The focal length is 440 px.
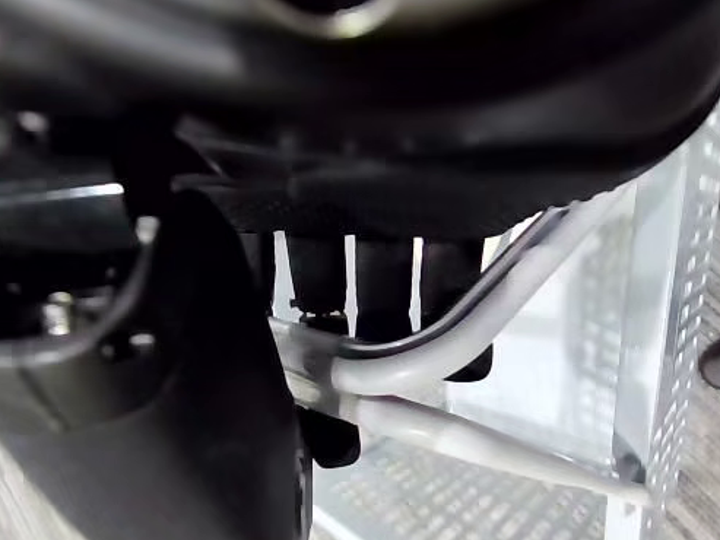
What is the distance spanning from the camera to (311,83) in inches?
1.74

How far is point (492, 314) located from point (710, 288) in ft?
1.864

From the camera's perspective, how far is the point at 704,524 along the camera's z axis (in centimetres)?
50.1

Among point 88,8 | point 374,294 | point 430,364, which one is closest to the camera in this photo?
point 88,8

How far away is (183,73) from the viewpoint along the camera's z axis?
0.140 ft

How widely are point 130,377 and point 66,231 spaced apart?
0.017 metres

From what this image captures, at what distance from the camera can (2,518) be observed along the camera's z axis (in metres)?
1.024

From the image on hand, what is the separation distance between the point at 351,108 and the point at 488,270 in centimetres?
5.8

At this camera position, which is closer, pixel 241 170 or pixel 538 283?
pixel 241 170

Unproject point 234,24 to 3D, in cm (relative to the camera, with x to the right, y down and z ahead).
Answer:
(-1.1, -2.1, 4.0)

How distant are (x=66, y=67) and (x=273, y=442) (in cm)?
4.7

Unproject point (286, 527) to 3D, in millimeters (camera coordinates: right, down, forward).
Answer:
(-11, 39, 66)

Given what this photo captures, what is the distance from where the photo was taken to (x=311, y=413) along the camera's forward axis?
9.6 centimetres

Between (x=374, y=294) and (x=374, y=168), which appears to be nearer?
(x=374, y=168)

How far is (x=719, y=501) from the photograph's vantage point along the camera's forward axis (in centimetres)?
49.5

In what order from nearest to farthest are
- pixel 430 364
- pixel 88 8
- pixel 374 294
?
1. pixel 88 8
2. pixel 430 364
3. pixel 374 294

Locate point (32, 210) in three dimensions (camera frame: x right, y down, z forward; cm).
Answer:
(-3.2, -0.6, 4.7)

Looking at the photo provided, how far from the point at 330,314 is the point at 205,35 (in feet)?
0.312

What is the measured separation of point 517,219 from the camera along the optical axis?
2.67 inches

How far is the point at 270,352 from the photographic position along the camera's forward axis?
6.2 centimetres

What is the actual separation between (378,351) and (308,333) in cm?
1.6

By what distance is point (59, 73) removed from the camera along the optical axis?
43mm
